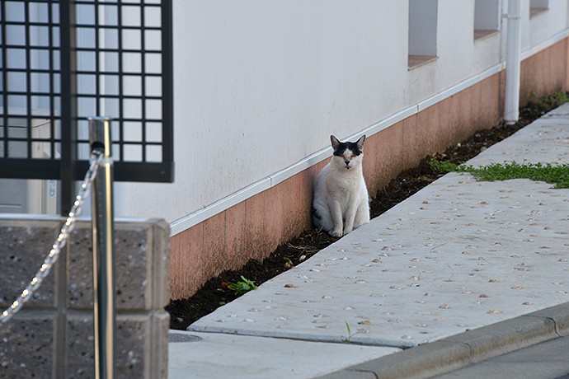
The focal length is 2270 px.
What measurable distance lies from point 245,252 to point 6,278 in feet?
23.4

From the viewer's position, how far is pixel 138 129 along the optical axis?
13.4 meters

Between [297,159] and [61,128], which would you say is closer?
[61,128]

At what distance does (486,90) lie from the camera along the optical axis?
3086 centimetres

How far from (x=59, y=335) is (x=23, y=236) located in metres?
0.45

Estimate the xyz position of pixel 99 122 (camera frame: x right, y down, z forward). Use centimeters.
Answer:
(-74, -27, 906)

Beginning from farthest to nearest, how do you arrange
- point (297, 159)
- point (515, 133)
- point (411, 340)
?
point (515, 133), point (297, 159), point (411, 340)

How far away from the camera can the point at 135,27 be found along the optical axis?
388 inches

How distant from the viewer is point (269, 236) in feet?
58.5

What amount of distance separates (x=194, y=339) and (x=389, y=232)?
6346 millimetres

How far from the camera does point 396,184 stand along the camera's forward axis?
2359cm

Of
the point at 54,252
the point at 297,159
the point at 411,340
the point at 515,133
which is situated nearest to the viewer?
the point at 54,252

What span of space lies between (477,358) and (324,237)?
6773 millimetres

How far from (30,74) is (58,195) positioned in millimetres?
3030

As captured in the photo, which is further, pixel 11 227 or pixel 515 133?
pixel 515 133

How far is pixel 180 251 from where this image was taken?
47.9 feet

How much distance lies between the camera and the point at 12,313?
9.45 metres

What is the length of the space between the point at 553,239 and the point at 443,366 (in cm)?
620

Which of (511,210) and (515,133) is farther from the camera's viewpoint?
(515,133)

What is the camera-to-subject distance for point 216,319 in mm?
13750

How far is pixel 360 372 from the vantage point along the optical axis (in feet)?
37.5

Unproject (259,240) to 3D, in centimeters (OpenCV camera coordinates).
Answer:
(-19, 40, 1742)

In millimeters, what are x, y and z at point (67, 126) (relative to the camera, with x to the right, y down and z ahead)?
(-934, -271, 9750)
